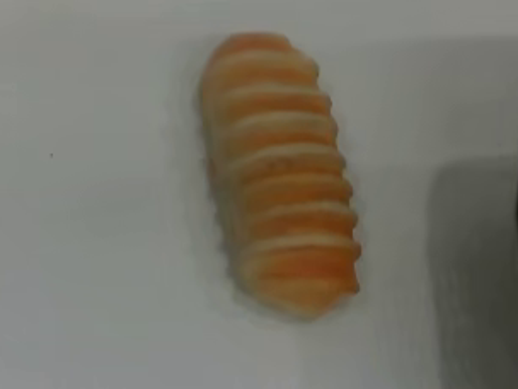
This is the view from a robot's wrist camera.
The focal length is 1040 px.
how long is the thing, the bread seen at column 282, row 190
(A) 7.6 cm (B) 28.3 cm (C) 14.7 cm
C
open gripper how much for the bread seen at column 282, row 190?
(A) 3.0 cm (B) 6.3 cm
B
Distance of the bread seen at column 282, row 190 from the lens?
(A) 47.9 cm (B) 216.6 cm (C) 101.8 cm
A
